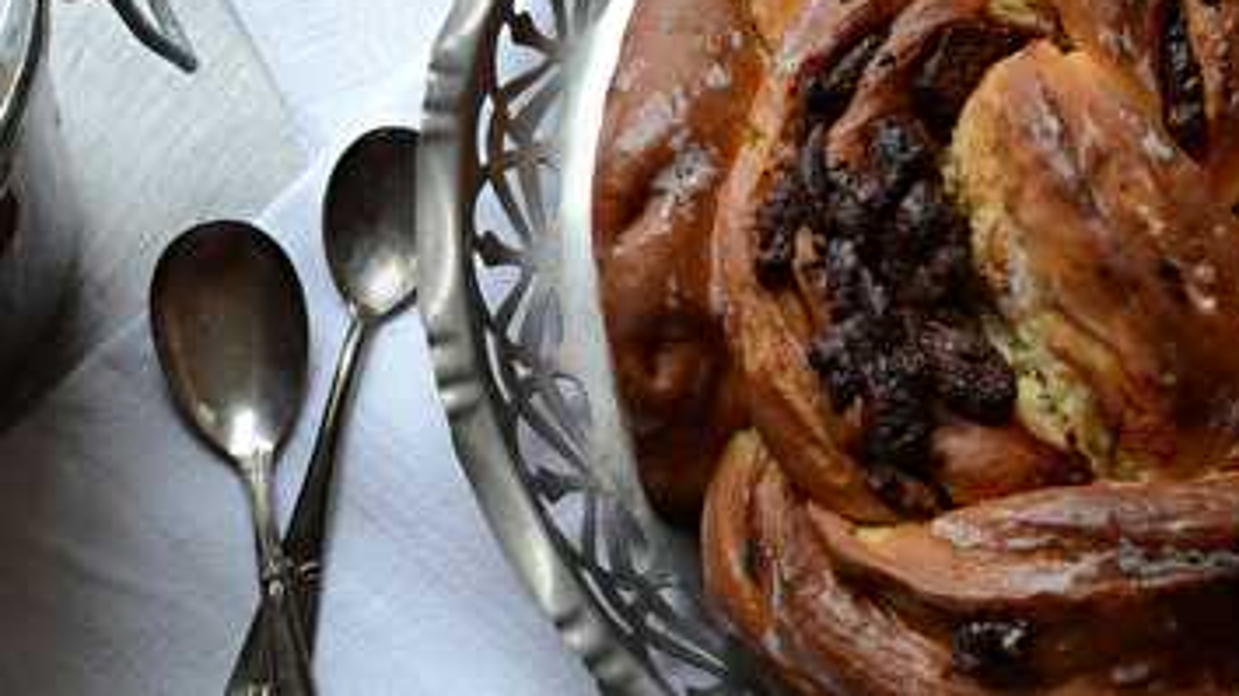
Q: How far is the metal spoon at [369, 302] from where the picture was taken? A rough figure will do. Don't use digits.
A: Twenty-six inches
